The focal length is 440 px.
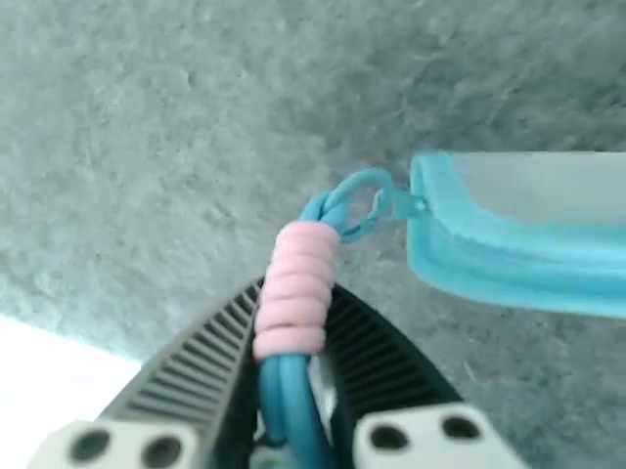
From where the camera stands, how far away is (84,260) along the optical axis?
247 millimetres

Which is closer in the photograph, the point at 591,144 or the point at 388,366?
the point at 388,366

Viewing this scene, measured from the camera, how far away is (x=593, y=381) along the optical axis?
0.673 ft

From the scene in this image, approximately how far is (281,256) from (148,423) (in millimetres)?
48

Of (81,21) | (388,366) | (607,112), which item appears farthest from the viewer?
(81,21)

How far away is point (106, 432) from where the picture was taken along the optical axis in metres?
0.075

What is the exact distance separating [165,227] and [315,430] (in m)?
0.174

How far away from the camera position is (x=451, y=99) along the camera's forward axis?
21.1 centimetres

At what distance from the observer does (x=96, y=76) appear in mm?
243

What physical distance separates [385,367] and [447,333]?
0.446ft

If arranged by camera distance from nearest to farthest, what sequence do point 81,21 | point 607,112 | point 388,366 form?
point 388,366 < point 607,112 < point 81,21

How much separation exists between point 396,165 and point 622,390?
0.148m

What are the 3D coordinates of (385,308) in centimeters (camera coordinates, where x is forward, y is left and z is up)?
(21.9, -3.6, -3.5)

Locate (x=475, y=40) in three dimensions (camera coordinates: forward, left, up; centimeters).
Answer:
(20.8, -7.6, 9.2)

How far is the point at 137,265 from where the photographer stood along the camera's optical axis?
0.241 meters

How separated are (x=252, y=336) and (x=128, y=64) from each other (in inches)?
7.83

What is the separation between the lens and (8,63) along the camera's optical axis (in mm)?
253

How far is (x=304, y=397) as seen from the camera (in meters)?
0.091

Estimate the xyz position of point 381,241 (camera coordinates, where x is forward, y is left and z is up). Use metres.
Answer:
(0.218, -0.034, -0.002)

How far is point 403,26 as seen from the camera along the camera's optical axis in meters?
0.214

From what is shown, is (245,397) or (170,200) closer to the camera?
(245,397)

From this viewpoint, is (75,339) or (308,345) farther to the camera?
(75,339)
